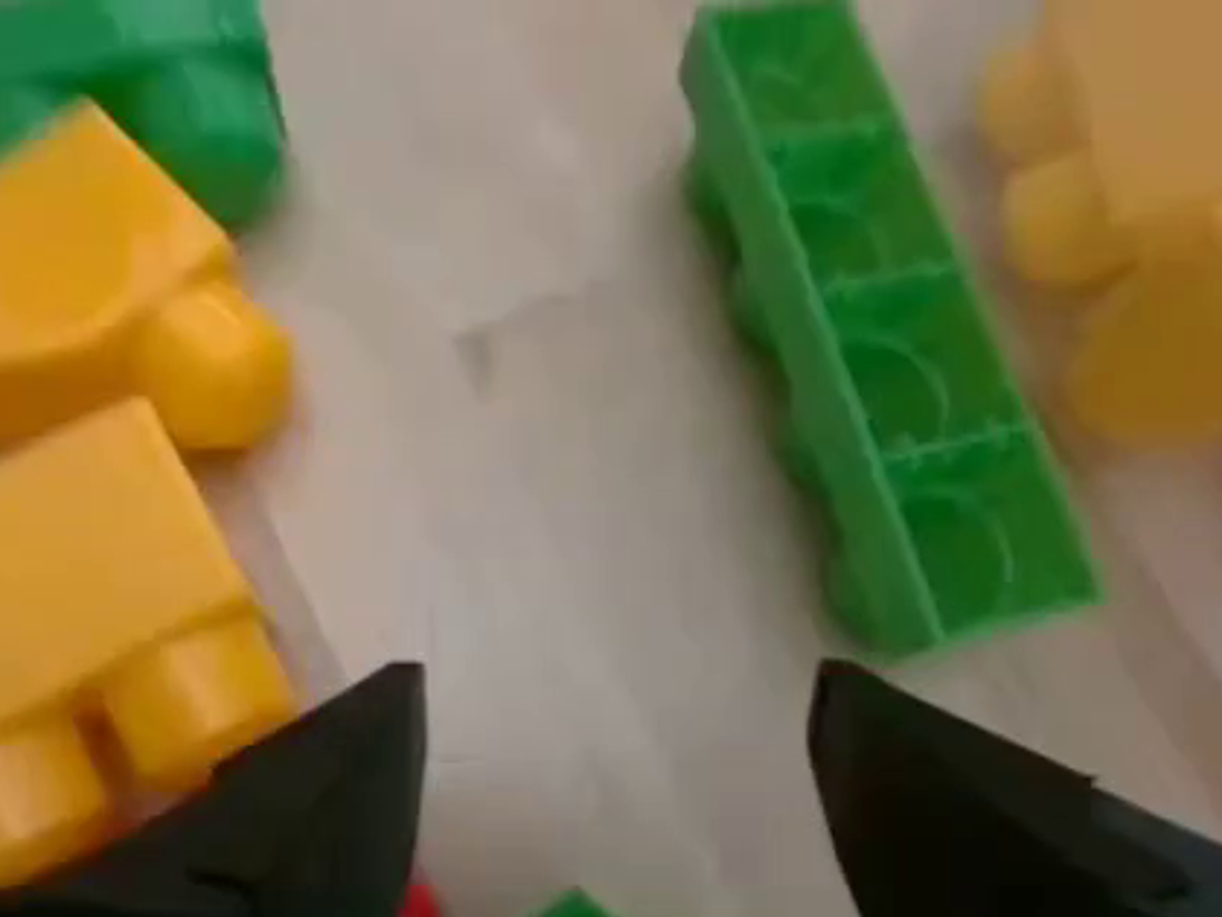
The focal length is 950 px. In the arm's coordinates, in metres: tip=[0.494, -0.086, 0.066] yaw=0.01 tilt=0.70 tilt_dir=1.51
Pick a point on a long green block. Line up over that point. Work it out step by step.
Long green block: at (880, 347)
Spot straight below the gripper: (570, 757)
Error right in the image ≈ 0.057 m
Error up in the image ≈ 0.073 m
Image right, in the arm's axes = (cos(yaw), sin(yaw)) = (cos(0.01), sin(0.01)) = (1.000, 0.010)
Image up, in the arm's axes = (-sin(yaw), cos(yaw)) = (-0.010, 1.000)
Move = error right · image right + error up · image up = 0.057 · (1.000, 0.010) + 0.073 · (-0.010, 1.000) = (0.056, 0.074) m
Goal = tip + move = (0.494, -0.086) + (0.056, 0.074) = (0.550, -0.012) m
Distance to move = √(0.056² + 0.074²) = 0.093 m
Lined up already (within 0.02 m)? 0.093 ≥ 0.02, so no
